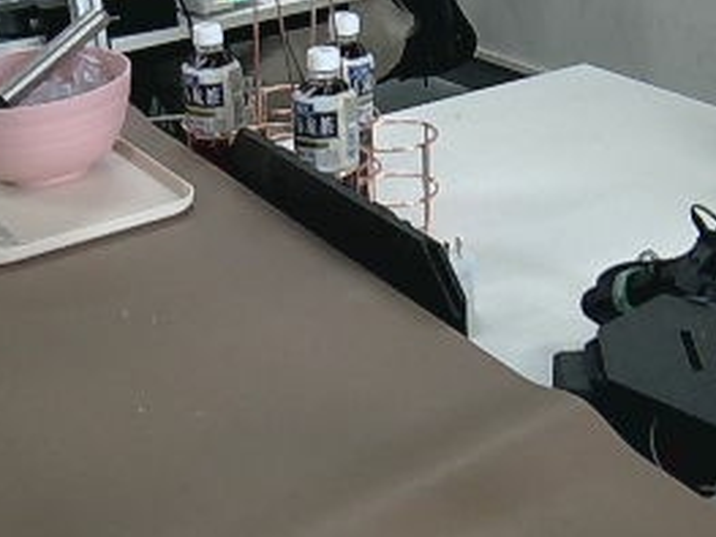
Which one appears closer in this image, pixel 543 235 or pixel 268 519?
pixel 268 519

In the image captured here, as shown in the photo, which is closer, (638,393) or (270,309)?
(638,393)

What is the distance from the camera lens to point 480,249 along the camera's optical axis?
1283 mm

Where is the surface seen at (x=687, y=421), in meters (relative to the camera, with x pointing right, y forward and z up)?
(0.197, 0.770, -0.092)

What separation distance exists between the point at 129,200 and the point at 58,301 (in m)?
0.192

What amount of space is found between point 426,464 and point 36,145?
577 millimetres

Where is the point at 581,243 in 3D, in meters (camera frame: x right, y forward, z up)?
(0.221, 1.280, 0.024)

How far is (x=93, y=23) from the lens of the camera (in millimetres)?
1294

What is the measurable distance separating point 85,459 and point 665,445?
367 millimetres

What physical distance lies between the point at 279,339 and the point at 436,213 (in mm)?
481

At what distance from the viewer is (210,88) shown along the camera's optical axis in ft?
4.259

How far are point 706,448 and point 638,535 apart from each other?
0.348ft

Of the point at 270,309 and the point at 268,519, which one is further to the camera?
the point at 270,309

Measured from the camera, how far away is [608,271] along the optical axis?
1.111 meters

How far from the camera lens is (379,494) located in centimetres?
74.4

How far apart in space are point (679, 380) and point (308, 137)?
497mm

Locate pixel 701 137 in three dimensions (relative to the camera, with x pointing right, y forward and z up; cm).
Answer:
(40.1, 152.5, 15.2)

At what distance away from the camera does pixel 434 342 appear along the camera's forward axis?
2.982 ft

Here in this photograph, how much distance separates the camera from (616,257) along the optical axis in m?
1.249

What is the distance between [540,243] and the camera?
1286 mm

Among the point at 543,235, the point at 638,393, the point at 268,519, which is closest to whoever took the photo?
the point at 268,519

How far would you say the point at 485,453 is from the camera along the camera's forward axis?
0.774 metres

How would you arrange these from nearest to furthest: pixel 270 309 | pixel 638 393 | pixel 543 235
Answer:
1. pixel 638 393
2. pixel 270 309
3. pixel 543 235
